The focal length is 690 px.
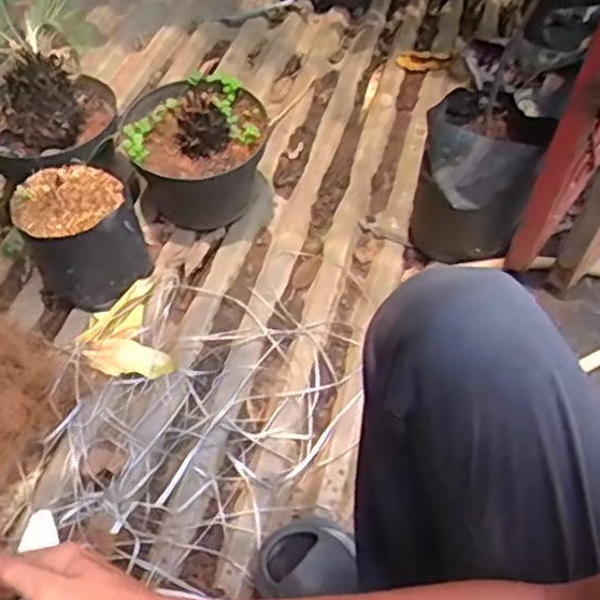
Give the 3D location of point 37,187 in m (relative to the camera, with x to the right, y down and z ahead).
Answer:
(-0.350, -0.150, 0.922)

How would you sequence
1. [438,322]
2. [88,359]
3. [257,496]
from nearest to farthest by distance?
1. [438,322]
2. [257,496]
3. [88,359]

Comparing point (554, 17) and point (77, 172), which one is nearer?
point (77, 172)

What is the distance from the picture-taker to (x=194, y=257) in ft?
3.421

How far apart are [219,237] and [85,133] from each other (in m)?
0.251

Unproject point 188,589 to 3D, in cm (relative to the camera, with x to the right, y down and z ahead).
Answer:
(-12.3, 32.0, 76.1)

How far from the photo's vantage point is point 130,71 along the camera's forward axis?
1.371 metres

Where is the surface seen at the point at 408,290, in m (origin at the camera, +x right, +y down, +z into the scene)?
(0.070, -0.006, 0.447)

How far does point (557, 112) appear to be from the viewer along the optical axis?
1.017m

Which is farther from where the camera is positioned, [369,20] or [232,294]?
[369,20]

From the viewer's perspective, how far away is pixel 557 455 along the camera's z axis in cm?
41.8

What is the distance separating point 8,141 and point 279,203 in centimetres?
42.3

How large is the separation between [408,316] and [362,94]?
1.036m

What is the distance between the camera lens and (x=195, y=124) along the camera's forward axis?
0.981 m

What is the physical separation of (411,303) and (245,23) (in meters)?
1.217

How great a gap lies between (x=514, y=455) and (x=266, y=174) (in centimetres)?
90.6

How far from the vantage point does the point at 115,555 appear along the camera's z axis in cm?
77.5

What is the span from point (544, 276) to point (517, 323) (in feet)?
2.164

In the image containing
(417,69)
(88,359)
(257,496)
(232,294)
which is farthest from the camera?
(417,69)

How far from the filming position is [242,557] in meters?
0.785

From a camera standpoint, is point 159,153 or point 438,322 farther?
point 159,153

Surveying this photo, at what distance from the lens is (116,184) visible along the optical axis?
0.937 m

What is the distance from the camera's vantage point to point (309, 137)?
124.5cm
